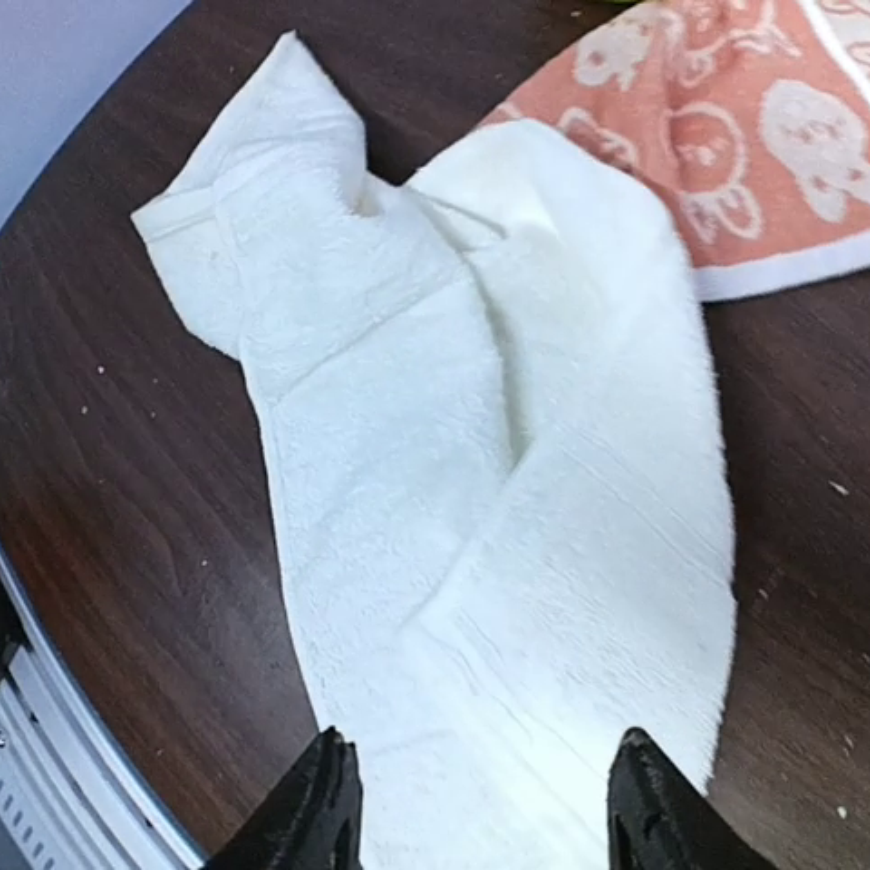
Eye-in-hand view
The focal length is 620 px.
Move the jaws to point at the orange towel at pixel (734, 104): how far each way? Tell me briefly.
The offset is 10.4 centimetres to the right and 12.4 centimetres up.
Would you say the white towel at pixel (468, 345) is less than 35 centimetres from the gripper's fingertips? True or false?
true
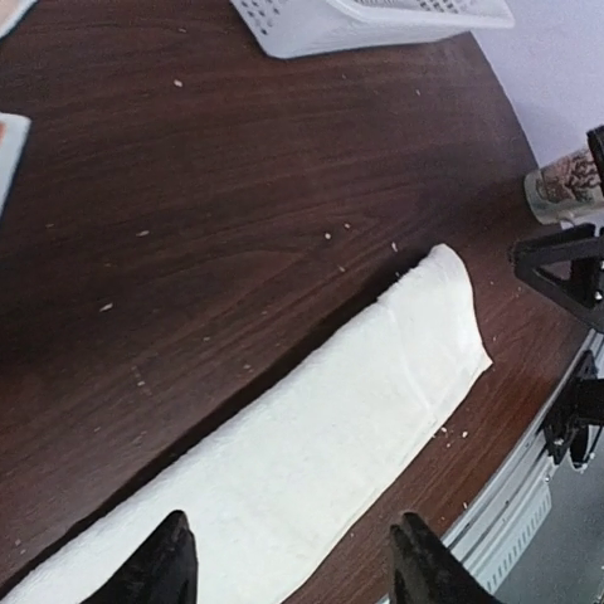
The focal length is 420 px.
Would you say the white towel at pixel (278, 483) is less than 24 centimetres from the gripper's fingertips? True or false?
true
